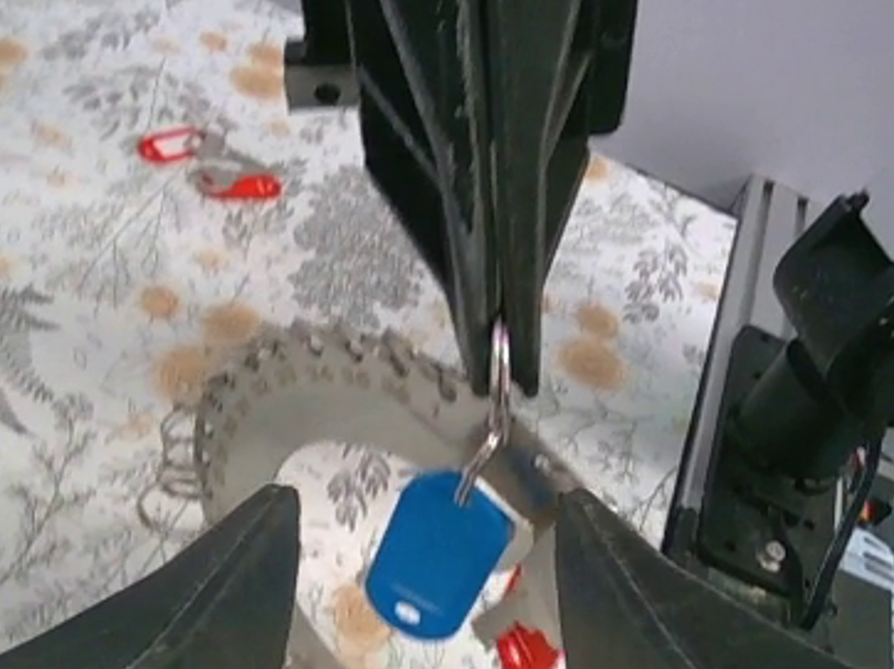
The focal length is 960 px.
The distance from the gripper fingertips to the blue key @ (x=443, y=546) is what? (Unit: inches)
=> 1.4
